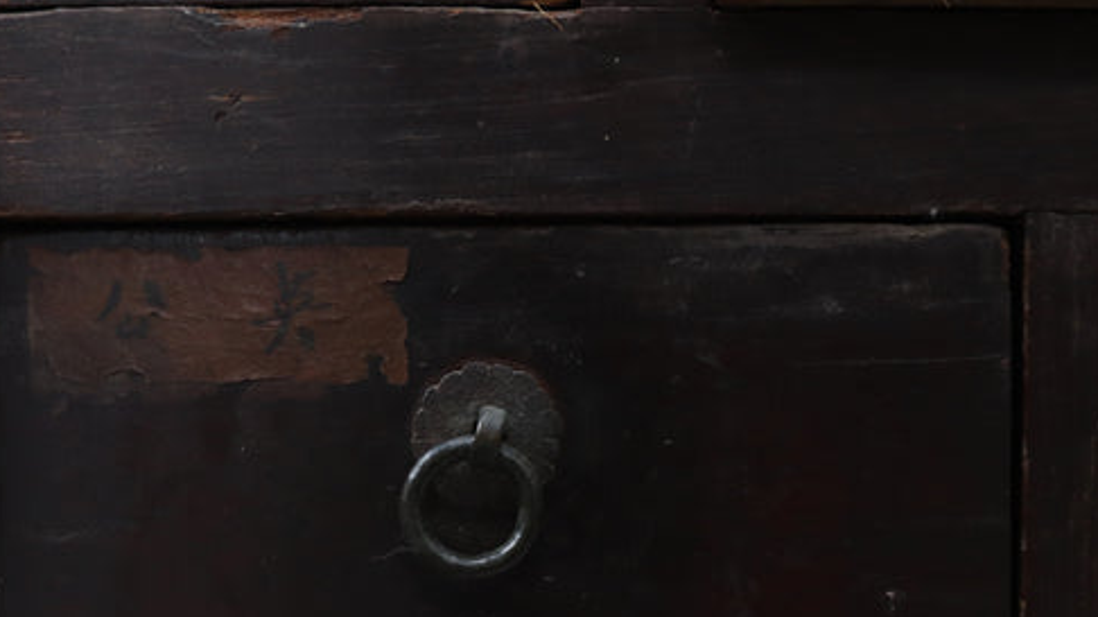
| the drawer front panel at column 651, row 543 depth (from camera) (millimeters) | 389 |
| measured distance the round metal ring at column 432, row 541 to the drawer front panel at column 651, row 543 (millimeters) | 46 |
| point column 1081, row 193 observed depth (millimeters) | 385 |
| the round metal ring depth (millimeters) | 377 |
